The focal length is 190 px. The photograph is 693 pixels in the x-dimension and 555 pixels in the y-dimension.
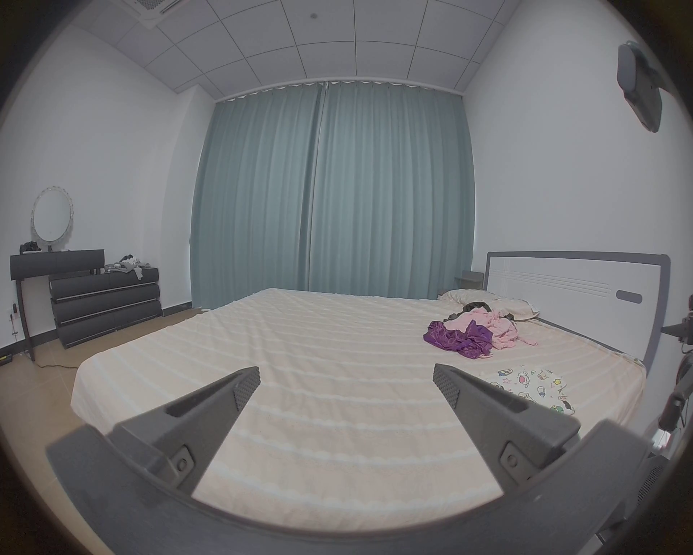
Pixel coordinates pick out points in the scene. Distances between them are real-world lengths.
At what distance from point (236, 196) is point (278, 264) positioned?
94.3 cm

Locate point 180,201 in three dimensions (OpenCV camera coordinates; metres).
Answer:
(-1.936, -0.892, 1.657)

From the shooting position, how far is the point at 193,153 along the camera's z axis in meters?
1.643

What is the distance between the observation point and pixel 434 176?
66.51 inches

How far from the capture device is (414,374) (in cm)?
47.2

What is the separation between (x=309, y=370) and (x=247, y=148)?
7.835ft

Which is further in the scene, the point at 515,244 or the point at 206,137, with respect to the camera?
the point at 206,137

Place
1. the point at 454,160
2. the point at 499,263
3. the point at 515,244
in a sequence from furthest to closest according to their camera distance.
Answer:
1. the point at 454,160
2. the point at 499,263
3. the point at 515,244

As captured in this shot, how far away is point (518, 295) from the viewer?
105.4cm

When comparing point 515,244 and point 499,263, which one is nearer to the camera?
point 515,244

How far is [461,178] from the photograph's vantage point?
168.3cm

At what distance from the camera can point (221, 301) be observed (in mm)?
1938

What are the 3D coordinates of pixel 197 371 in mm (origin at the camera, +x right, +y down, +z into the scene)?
(-392, 248, 382)

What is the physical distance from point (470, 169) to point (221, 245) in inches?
114.49

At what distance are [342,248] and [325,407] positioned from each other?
1563 mm

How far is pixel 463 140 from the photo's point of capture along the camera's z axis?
1611 millimetres

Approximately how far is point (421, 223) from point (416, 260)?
1.221 feet

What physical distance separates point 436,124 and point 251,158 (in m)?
2.127

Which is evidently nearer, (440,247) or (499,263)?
(499,263)

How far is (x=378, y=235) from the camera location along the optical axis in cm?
177.3

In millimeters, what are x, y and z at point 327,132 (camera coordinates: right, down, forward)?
(-190, -1550, 1694)

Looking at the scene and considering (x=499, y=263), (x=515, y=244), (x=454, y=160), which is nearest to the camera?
(x=515, y=244)

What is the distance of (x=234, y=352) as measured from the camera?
511 millimetres
